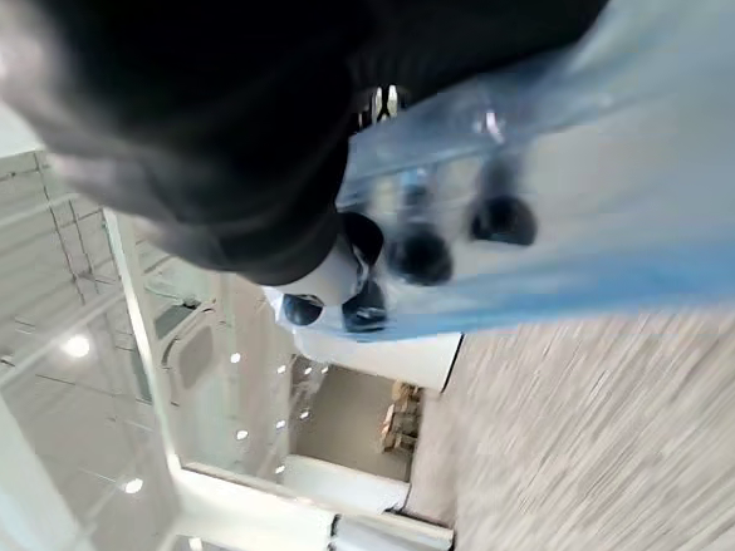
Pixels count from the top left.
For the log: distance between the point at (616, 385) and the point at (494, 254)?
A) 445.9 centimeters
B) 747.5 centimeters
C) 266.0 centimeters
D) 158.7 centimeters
D) 158.7 centimeters
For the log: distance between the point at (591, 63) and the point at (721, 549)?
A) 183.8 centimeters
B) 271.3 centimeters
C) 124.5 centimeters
C) 124.5 centimeters
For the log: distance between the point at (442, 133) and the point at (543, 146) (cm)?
2.1 centimeters
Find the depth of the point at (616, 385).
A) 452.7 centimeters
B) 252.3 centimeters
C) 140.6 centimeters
C) 140.6 centimeters
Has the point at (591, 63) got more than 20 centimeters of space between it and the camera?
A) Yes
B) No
B) No
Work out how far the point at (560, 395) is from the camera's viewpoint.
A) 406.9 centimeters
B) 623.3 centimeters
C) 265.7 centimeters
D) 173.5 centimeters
D) 173.5 centimeters
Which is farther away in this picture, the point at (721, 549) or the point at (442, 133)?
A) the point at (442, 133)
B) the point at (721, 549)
B) the point at (721, 549)
